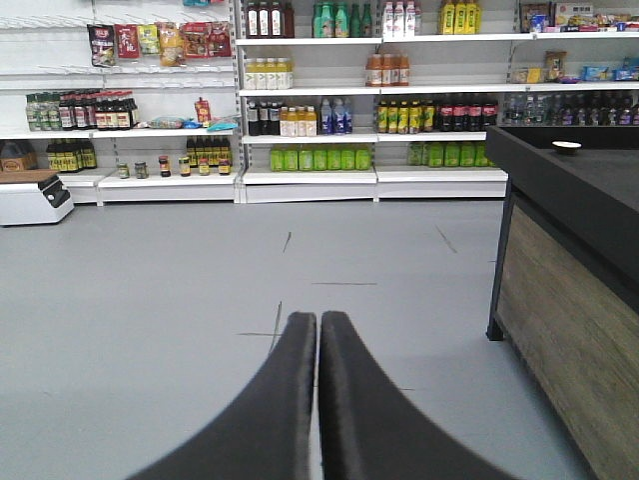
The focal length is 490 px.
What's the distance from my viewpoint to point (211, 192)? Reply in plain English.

Depth: 329 cm.

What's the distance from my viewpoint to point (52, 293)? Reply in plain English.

Depth: 217 cm.

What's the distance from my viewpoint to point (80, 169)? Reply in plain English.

Depth: 355 cm.

